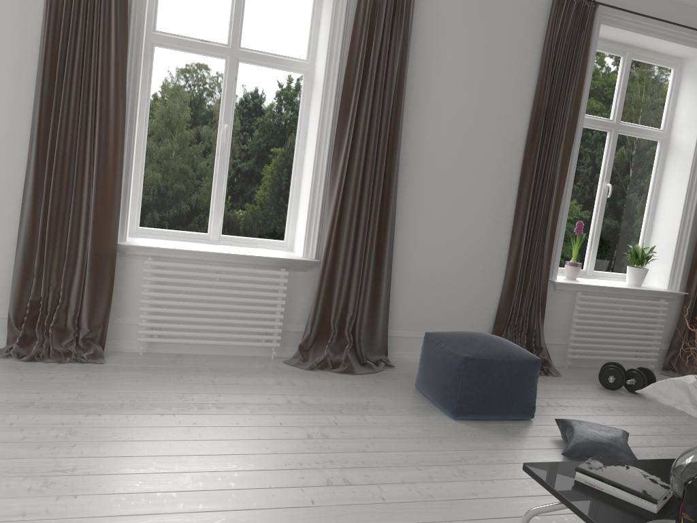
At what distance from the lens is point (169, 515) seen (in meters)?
2.06

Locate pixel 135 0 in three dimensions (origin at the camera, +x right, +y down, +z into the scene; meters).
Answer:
(-1.23, -1.50, 3.48)

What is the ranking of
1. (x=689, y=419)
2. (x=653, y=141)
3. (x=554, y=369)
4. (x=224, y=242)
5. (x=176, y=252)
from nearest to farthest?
(x=689, y=419), (x=176, y=252), (x=224, y=242), (x=554, y=369), (x=653, y=141)

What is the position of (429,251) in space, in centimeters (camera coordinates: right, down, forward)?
(58, -7, 430)

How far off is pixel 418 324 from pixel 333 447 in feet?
5.73

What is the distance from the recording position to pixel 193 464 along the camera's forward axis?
244 centimetres

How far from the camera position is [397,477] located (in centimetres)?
256

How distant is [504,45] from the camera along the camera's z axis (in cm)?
422

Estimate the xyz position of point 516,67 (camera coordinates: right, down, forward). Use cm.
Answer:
(119, -137, 428)

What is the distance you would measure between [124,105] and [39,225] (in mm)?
827

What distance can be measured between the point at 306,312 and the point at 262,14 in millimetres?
2016

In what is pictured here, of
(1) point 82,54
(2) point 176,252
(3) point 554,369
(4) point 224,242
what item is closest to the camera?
(1) point 82,54

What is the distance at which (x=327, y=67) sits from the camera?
3.90 m

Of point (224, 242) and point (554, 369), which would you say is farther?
point (554, 369)

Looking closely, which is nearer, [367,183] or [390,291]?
[367,183]

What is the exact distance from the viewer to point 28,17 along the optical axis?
3.33 metres

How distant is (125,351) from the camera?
3.74 m

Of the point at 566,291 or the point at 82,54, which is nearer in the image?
the point at 82,54

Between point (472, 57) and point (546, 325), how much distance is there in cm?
209

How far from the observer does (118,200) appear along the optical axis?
350 centimetres

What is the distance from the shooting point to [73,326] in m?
3.50

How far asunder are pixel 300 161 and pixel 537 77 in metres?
1.81

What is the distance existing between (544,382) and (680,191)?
6.96ft
